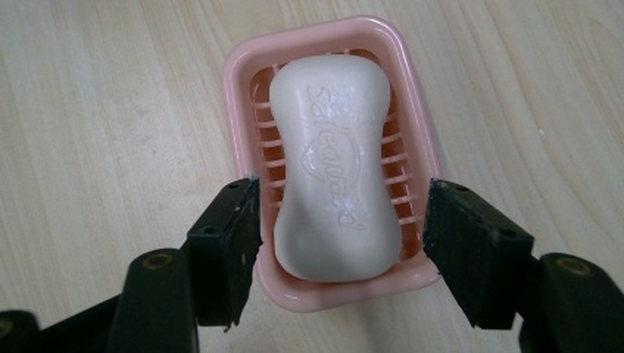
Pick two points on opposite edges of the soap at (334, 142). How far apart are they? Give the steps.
True size ~ 9.0 cm
Edges: (332, 54), (339, 281)
Size in pixels = sqrt((339 - 332)**2 + (281 - 54)**2) = 227 px
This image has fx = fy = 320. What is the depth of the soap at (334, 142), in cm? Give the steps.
Depth = focal length * true size / size in pixels = 320 * 9.0 / 227 = 12.7 cm
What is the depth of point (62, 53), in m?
0.180
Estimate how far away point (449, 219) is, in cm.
8.5
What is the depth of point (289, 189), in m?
0.125
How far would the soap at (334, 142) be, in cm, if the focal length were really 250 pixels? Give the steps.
Depth = focal length * true size / size in pixels = 250 * 9.0 / 227 = 9.9 cm
